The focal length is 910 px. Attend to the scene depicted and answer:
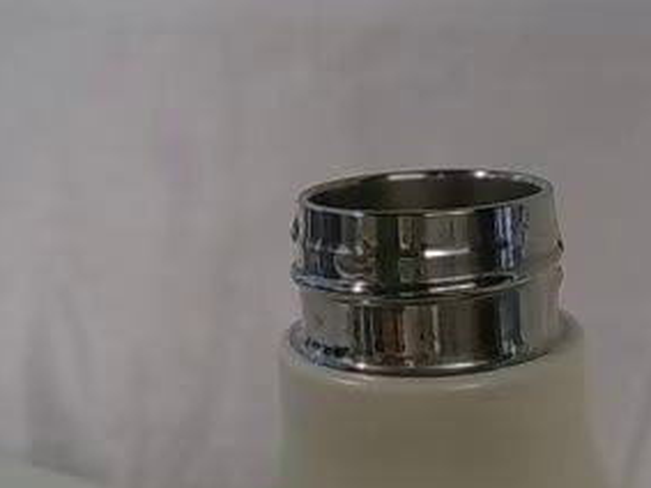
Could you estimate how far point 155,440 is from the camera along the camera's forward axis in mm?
642

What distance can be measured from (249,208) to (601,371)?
23.3cm

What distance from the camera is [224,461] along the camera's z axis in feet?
2.02

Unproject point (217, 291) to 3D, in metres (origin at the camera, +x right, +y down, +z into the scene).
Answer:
(-0.069, 0.031, 0.592)

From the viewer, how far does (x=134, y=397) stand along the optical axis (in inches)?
25.35

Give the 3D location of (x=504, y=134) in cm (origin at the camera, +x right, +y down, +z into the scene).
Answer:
(9.5, -5.7, 48.4)

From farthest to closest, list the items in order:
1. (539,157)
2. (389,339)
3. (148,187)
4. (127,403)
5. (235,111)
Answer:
(127,403)
(148,187)
(235,111)
(539,157)
(389,339)

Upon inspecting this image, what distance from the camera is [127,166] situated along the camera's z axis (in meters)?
0.61

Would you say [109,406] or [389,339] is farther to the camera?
[109,406]

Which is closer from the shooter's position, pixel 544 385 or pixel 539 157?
pixel 544 385

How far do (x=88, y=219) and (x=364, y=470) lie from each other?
0.53 meters

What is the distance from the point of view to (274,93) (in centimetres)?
54.8

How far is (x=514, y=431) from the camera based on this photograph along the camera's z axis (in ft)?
0.42

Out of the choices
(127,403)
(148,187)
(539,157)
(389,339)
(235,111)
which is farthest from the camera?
(127,403)

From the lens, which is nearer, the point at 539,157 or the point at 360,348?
the point at 360,348

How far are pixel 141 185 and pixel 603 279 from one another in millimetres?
302

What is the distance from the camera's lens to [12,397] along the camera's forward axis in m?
0.70

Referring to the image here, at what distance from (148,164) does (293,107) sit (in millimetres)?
114

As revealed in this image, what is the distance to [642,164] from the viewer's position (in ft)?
1.48

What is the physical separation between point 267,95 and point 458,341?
43.8 centimetres

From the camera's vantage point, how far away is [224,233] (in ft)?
1.91

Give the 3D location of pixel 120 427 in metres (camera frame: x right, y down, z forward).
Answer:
(-0.147, 0.132, 0.655)

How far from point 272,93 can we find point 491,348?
0.44 metres
